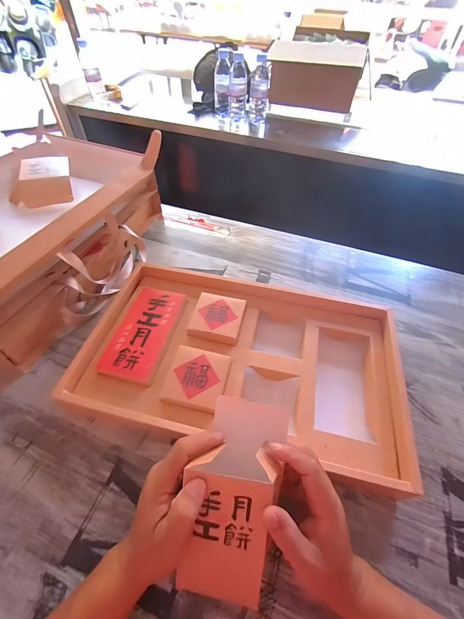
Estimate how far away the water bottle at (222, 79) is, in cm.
94.5
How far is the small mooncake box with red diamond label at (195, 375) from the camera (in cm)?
42.4
